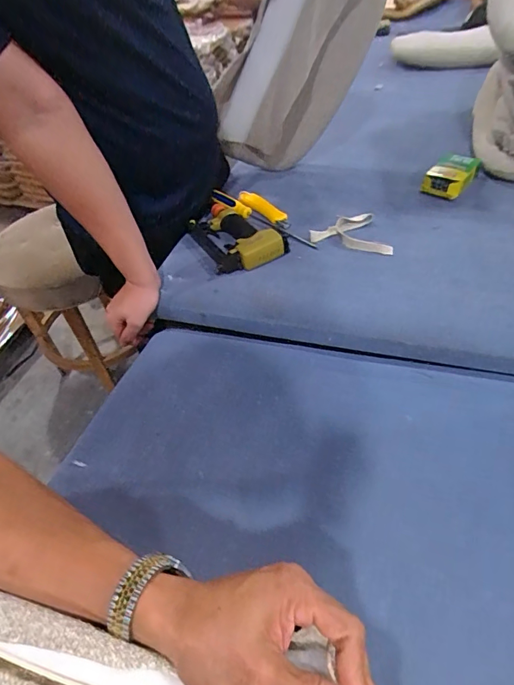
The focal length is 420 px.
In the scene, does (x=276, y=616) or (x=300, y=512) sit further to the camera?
(x=300, y=512)

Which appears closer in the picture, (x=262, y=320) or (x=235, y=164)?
(x=262, y=320)

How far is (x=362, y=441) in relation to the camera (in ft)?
1.835

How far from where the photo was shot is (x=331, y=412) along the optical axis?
59.8 centimetres

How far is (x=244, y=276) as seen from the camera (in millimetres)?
755

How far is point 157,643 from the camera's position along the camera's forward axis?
0.244 m

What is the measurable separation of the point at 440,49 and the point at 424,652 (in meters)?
1.580

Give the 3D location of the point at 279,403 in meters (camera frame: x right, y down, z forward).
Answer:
(0.032, 0.089, 0.621)

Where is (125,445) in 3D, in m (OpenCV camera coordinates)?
(-0.184, 0.143, 0.590)

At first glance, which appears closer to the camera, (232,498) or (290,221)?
(232,498)

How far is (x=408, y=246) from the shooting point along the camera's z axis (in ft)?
2.473

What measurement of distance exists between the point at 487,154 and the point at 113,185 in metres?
0.754

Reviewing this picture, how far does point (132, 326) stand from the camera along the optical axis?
2.387 feet

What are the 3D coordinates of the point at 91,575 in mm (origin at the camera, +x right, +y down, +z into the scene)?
(-106, 150, 272)

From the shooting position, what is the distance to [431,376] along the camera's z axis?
61.1 cm

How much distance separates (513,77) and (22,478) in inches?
36.54

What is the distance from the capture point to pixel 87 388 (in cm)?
165.0

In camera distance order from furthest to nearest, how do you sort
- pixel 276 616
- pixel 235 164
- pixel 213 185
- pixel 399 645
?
pixel 235 164
pixel 213 185
pixel 399 645
pixel 276 616

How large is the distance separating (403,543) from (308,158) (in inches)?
35.20

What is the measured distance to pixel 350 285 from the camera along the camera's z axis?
0.715 m

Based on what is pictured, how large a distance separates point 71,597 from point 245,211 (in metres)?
0.762

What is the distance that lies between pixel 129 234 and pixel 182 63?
0.301 meters

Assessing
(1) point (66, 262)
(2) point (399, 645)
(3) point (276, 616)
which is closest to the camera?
(3) point (276, 616)
